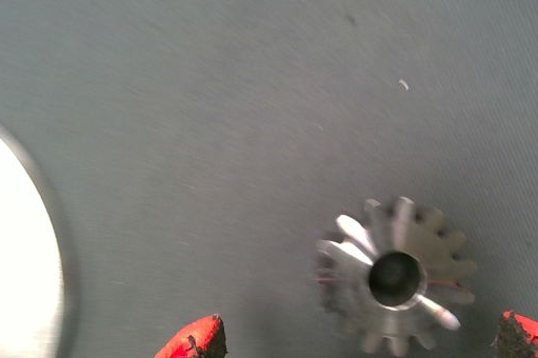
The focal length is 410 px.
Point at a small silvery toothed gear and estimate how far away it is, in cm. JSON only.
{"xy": [392, 272], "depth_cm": 11.9}
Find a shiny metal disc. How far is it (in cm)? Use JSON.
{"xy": [26, 293], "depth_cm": 12.8}
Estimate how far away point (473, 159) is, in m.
0.129
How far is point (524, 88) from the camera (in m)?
0.126
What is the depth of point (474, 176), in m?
0.129
